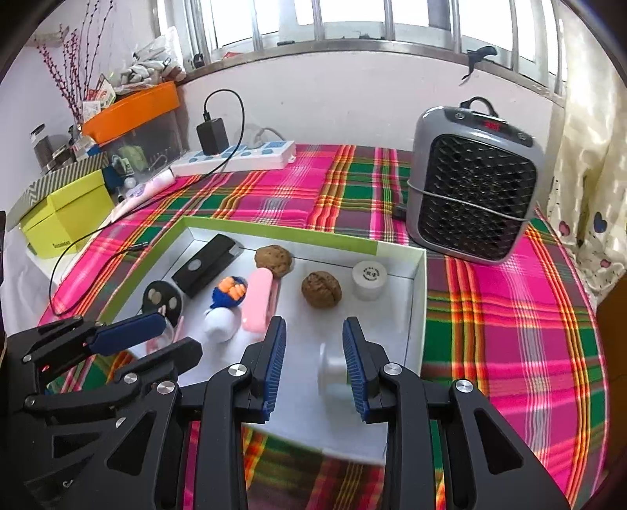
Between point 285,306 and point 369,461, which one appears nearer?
point 369,461

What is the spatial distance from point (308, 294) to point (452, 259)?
13.8 centimetres

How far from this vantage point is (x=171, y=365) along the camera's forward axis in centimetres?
9.7

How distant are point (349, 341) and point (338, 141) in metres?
0.478

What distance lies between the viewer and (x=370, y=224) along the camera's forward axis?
0.241 meters

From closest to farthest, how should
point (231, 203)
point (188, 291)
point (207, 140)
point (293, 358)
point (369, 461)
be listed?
1. point (369, 461)
2. point (293, 358)
3. point (188, 291)
4. point (231, 203)
5. point (207, 140)

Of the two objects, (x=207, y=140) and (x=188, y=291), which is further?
(x=207, y=140)

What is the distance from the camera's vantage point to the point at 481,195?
0.146 metres

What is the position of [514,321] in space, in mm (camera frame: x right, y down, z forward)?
(173, 50, 147)

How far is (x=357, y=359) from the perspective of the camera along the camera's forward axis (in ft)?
0.276

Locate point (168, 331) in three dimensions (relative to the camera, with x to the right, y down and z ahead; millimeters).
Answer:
(-107, 51, 153)

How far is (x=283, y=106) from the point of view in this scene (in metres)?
0.442

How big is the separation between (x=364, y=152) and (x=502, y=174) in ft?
0.982

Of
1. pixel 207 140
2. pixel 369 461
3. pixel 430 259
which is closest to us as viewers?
pixel 369 461

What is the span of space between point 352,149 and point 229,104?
1.051ft

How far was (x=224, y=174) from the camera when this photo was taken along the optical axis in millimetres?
375

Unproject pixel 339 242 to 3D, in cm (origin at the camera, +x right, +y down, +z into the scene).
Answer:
(2.2, -1.6, 18.7)

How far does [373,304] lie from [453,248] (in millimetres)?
90

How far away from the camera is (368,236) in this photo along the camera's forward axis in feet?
0.749

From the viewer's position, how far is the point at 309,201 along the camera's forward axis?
28.6 centimetres

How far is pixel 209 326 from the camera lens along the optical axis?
0.505ft

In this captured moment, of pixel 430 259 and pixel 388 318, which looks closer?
pixel 388 318

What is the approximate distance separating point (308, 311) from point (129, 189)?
544 mm
